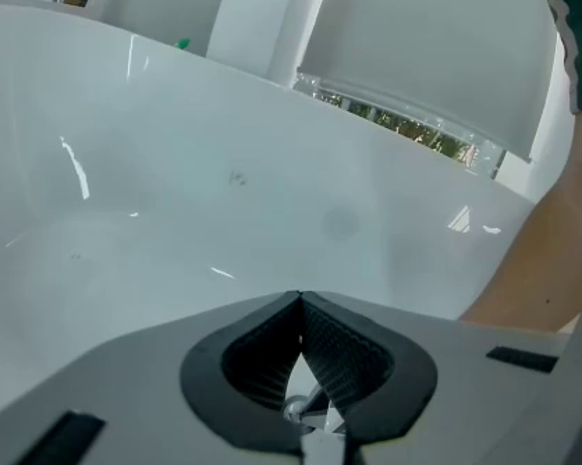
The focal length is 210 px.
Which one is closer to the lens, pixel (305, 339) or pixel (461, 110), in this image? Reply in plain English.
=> In the depth comparison of pixel (305, 339) and pixel (461, 110), the closer one is pixel (305, 339).
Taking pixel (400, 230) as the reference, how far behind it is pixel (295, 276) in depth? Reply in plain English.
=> Depth-wise, pixel (295, 276) exceeds pixel (400, 230) by 0.102 m.
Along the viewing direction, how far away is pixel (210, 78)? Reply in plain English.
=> The camera sees pixel (210, 78) at a depth of 0.356 m.
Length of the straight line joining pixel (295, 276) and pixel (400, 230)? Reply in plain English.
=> In the real scene, pixel (295, 276) and pixel (400, 230) are separated by 0.230 m, point to point.
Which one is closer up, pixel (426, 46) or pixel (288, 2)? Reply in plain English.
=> Comparing pixel (426, 46) and pixel (288, 2), the smaller distance from the camera belongs to pixel (288, 2).
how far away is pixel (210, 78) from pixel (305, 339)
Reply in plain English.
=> Pixel (305, 339) and pixel (210, 78) are 0.484 m apart.
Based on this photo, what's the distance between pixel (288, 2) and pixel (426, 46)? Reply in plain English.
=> The actual distance between pixel (288, 2) and pixel (426, 46) is close to 0.377 m.
